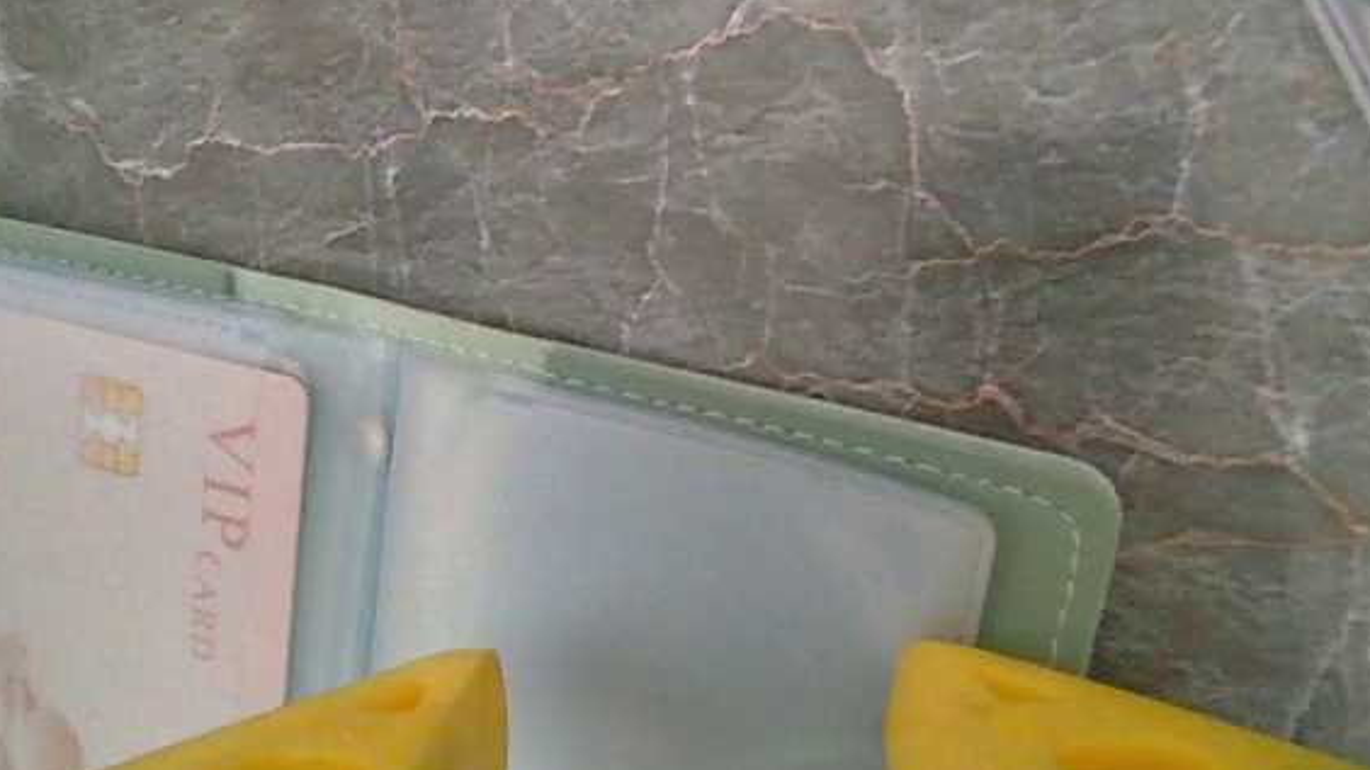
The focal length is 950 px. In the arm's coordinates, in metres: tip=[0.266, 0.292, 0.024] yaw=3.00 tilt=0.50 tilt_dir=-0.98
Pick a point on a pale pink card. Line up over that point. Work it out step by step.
Pale pink card: pixel (120, 533)
Spot straight below the gripper: (728, 652)
Gap right in the picture ≈ -0.081 m
Gap up in the picture ≈ 0.007 m
Picture right, in the arm's axes = (cos(yaw), sin(yaw)) = (cos(3.00), sin(3.00)) = (-0.990, 0.141)
Picture up, in the arm's axes = (-sin(yaw), cos(yaw)) = (-0.141, -0.990)
Move = gap right × picture right + gap up × picture up = -0.081 × (-0.990, 0.141) + 0.007 × (-0.141, -0.990) = (0.079, -0.018) m
Target = tip + move = (0.266, 0.292) + (0.079, -0.018) = (0.345, 0.274) m
Distance to move = √(0.079² + (-0.018)²) = 0.081 m
Lined up to begin with (within 0.02 m)? 0.081 ≥ 0.02, so no
